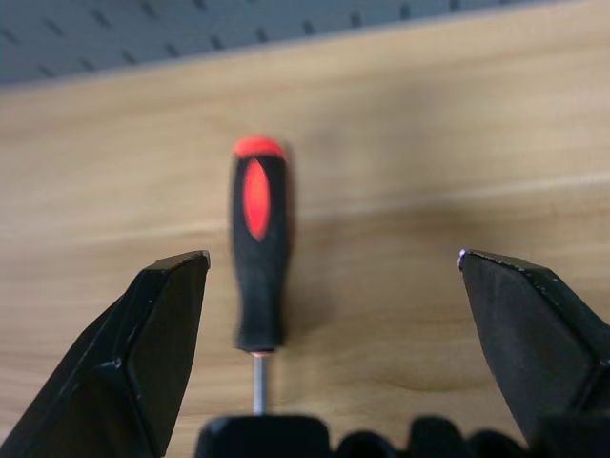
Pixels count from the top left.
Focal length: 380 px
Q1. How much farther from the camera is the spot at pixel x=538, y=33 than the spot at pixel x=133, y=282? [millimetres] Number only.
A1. 103

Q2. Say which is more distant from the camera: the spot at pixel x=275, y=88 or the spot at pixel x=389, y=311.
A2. spot at pixel x=275, y=88

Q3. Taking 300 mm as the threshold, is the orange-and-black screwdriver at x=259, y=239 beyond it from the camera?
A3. no

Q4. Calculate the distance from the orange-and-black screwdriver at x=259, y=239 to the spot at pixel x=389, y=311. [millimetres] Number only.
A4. 59

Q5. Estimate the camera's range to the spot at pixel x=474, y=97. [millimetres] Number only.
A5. 172

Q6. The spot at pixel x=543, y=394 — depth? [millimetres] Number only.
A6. 71

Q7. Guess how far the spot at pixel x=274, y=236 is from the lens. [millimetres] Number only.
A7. 155

